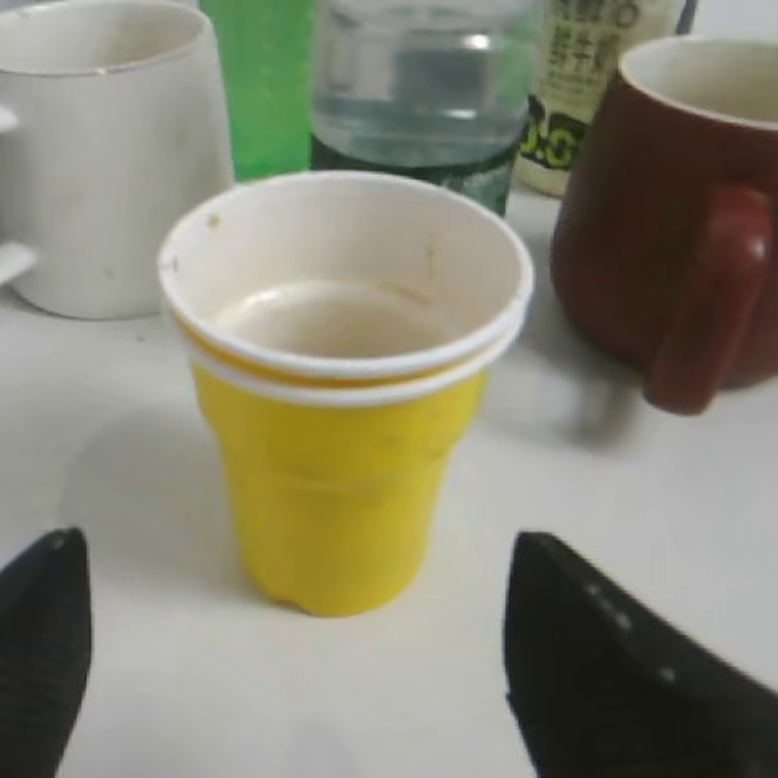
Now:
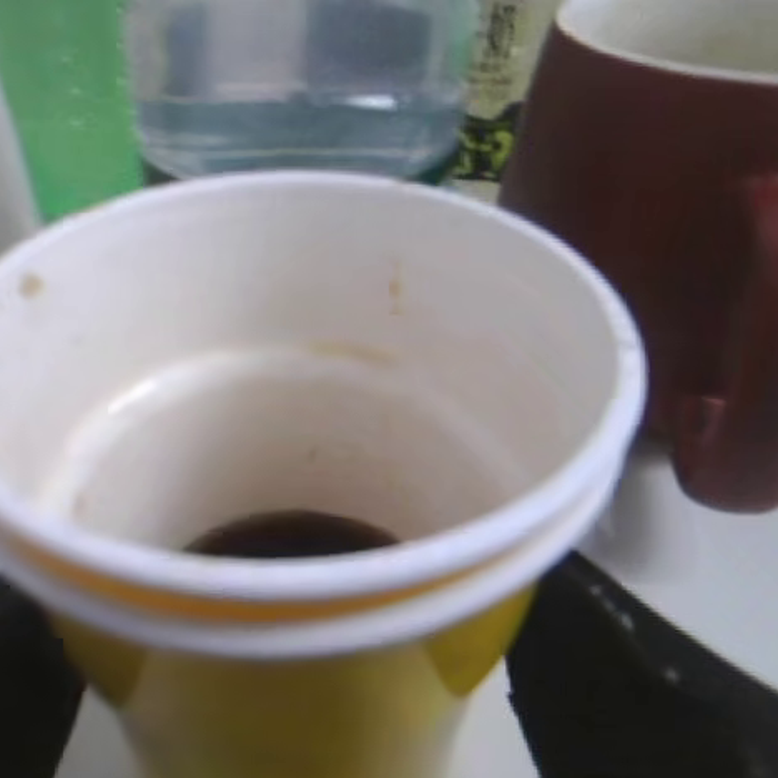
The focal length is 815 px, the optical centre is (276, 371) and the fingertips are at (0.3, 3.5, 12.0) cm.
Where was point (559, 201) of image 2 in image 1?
[604, 192]
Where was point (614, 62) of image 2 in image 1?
[652, 102]
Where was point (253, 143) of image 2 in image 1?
[382, 128]
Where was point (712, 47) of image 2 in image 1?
[745, 90]
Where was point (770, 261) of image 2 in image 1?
[711, 244]
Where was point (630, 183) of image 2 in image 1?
[645, 184]
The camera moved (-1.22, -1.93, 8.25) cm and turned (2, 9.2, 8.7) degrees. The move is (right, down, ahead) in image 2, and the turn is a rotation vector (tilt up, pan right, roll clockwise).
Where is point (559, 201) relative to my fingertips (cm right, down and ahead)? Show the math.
Match in image 1: (604, 192)
Lens distortion: small
Without the rotation = (604, 192) rotated by (-2, -9.2, -8.7) degrees = (432, 194)
Disparity in x = 432 − 559 = -127 px
Pixels from centre = 432 − 276 = 156 px
Depth = (focal length × move right − pixels from centre × move ahead) / disparity = (815 × (-1.22) − 156 × 8.25) / (-127) = (-994.3 − 1287) / (-127) = -2281.3 / (-127) = 18.0 cm
Right of the camera = (x − centre x) × depth / focal length = (559 − 276) × 18.0 / 815 = 6.3 cm
Down from the camera = (y − centre y) × depth / focal length = (201 − 371) × 18.0 / 815 = -3.8 cm
Offset = (right, down, depth) − fingertips = (6.3, -3.8, 18.0) − (0.3, 3.5, 12.0) = (6.0, -7.3, 6.0) cm
Would closing now pinch that exact spot? no
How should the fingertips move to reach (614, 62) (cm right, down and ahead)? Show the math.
Match in image 1: (652, 102)
Lens distortion: small
Without the rotation = (652, 102) rotated by (-2, -9.2, -8.7) degrees = (461, 106)
Disparity in x = 461 − 614 = -153 px
Pixels from centre = 461 − 276 = 185 px
Depth = (focal length × move right − pixels from centre × move ahead) / disparity = (815 × (-1.22) − 185 × 8.25) / (-153) = (-994.3 − 1526.25) / (-153) = -2520.55 / (-153) = 16.5 cm
Right of the camera = (x − centre x) × depth / focal length = (614 − 276) × 16.5 / 815 = 6.8 cm
Down from the camera = (y − centre y) × depth / focal length = (62 − 371) × 16.5 / 815 = -6.3 cm
Offset = (right, down, depth) − fingertips = (6.8, -6.3, 16.5) − (0.3, 3.5, 12.0) = (6.5, -9.8, 4.5) cm
Would closing now pinch that exact spot? no
